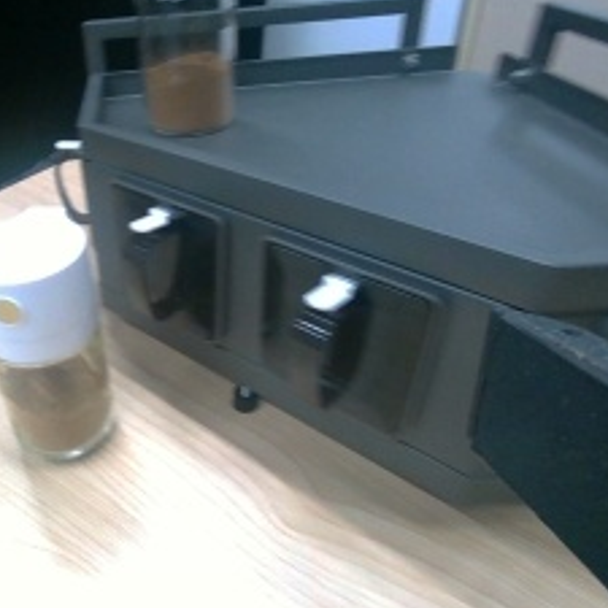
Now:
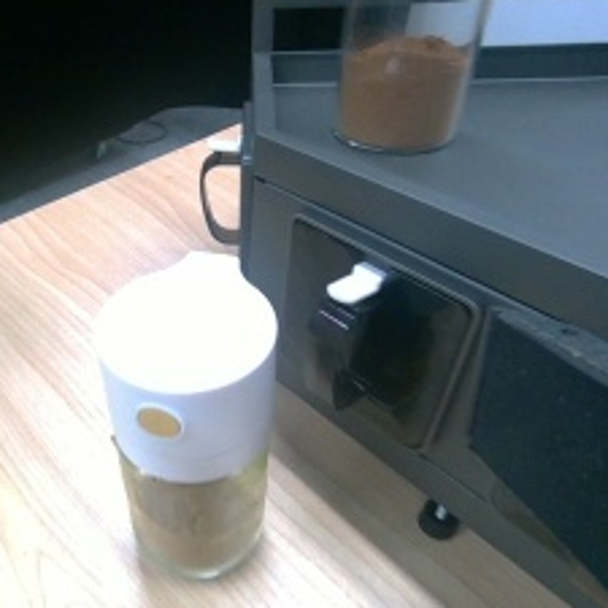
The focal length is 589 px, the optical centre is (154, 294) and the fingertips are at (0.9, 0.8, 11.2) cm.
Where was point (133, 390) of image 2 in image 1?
out of view
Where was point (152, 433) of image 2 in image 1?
[3, 322]
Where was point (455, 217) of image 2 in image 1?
[214, 164]
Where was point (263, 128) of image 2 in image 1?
[85, 121]
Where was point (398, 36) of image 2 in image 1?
[177, 53]
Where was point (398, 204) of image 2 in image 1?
[181, 163]
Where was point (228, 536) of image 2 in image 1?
[80, 413]
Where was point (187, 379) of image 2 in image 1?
[27, 274]
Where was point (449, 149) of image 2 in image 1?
[228, 131]
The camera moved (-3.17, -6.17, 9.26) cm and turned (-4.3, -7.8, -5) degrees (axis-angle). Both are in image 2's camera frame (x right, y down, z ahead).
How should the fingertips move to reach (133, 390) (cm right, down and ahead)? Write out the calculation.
In image 1: out of view, so can't triangulate
Depth ≈ 19.7 cm
Right of the camera = (x − centre x) × depth ÷ focal length = (133 − 154) × 19.7 ÷ 589 = -0.7 cm
Down from the camera = (y − centre y) × depth ÷ focal length = (390 − 294) × 19.7 ÷ 589 = 3.2 cm
From the fingertips = (right, down, depth) − fingertips = (-0.7, 3.2, 19.7) − (0.9, 0.8, 11.2) = (-1.6, 2.4, 8.5) cm
Between the fingers? no
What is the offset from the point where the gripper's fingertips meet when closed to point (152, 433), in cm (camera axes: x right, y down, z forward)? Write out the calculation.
In image 1: (3, 322)
Lens distortion: small
With the camera's turn undone = (3, 322) rotated by (4.3, 7.8, 5) degrees = (86, 268)
Parallax in y = 268 − 433 = -165 px
Pixels from centre = 268 − 294 = -26 px
Depth = (focal length × move down − pixels from centre × move ahead) ÷ parallax = (589 × (-6.17) − (-26) × 9.26) ÷ (-165) = (-3634.13 − (-240.76)) ÷ (-165) = -3393.37 ÷ (-165) = 20.6 cm
Right of the camera = (x − centre x) × depth ÷ focal length = (152 − 154) × 20.6 ÷ 589 = -0.1 cm
Down from the camera = (y − centre y) × depth ÷ focal length = (433 − 294) × 20.6 ÷ 589 = 4.9 cm
From the fingertips = (right, down, depth) − fingertips = (-0.1, 4.9, 20.6) − (0.9, 0.8, 11.2) = (-1.0, 4.1, 9.4) cm
Between the fingers? no
